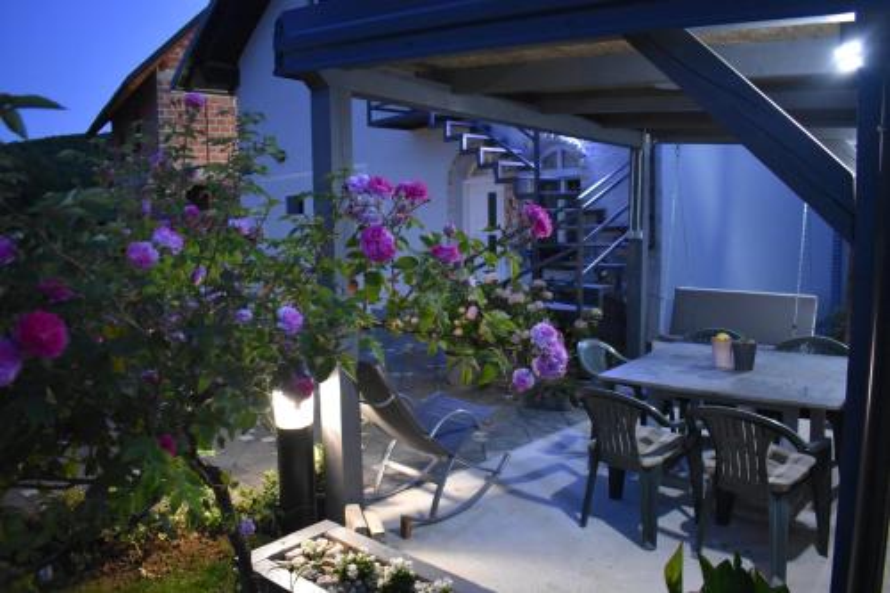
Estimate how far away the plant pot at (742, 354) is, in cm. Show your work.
Opposite edges: (744, 340), (744, 371)
Actual size ≈ 19.7 cm
Size in pixels = 371 - 340 = 31 px
Focal length ≈ 760 px
Depth = focal length × actual size / size in pixels = 760 × 19.7 / 31 = 483.0 cm
